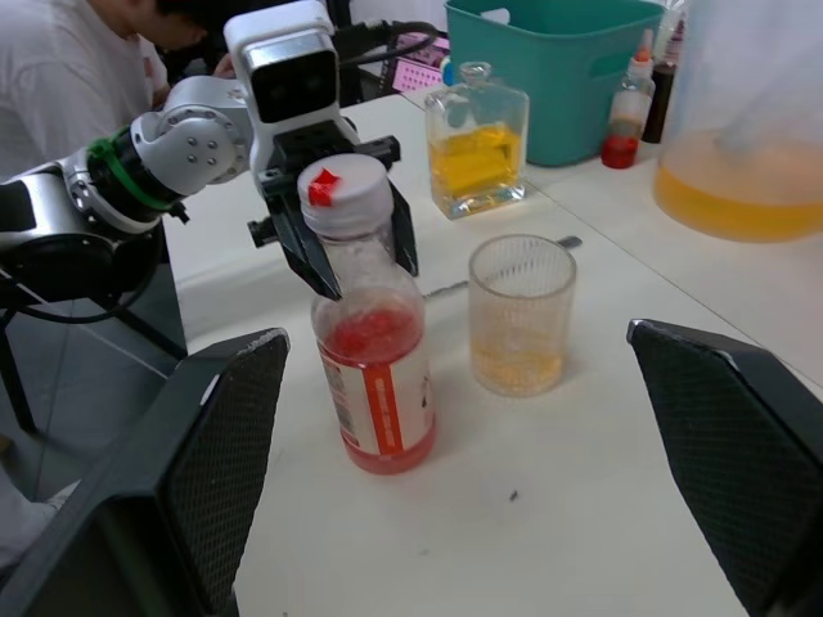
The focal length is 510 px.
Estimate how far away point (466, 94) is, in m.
0.486
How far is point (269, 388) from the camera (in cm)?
9.1
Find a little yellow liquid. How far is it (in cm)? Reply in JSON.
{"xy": [515, 365], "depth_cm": 34.2}
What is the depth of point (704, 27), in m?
0.422
